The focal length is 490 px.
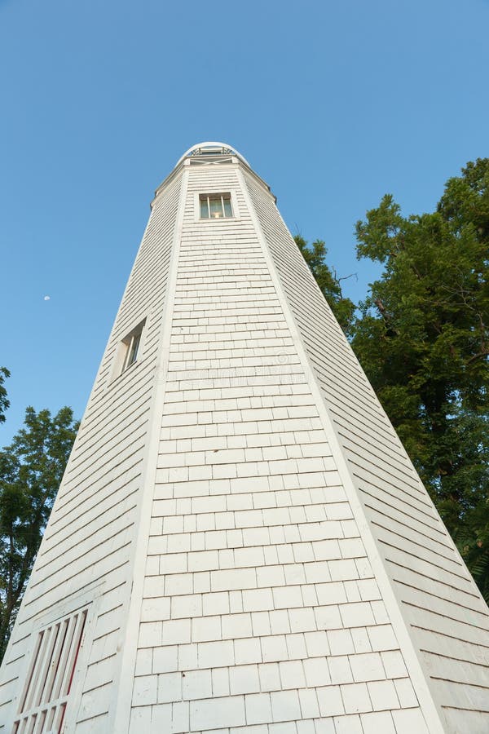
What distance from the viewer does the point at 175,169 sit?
1239 cm

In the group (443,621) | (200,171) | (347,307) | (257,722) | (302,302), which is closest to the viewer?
(257,722)

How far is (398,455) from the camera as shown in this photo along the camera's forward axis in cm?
619

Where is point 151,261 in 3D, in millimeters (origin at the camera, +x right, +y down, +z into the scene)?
(-1697, -1920, 8961)

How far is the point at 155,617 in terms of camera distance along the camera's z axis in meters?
3.62

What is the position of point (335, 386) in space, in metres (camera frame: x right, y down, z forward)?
(1.13, 0.25, 6.14)

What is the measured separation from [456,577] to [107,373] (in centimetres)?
515

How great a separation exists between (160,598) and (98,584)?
747mm

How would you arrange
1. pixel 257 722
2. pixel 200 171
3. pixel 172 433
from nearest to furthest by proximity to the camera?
pixel 257 722 → pixel 172 433 → pixel 200 171

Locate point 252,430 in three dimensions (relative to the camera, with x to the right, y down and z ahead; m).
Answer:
(0.08, 0.64, 5.03)

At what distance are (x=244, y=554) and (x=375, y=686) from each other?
1.29 meters

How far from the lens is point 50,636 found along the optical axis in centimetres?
433

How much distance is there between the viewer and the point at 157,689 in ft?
10.7

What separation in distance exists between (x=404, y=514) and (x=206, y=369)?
264 centimetres

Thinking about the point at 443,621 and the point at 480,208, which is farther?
the point at 480,208

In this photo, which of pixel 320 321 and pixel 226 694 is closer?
pixel 226 694

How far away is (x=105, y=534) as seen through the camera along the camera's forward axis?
4562mm

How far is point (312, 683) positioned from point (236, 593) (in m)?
0.80

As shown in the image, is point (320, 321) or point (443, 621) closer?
point (443, 621)

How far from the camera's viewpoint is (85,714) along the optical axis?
3.43m

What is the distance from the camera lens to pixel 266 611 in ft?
12.1

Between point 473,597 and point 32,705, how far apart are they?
13.8ft

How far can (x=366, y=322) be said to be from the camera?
51.0 feet
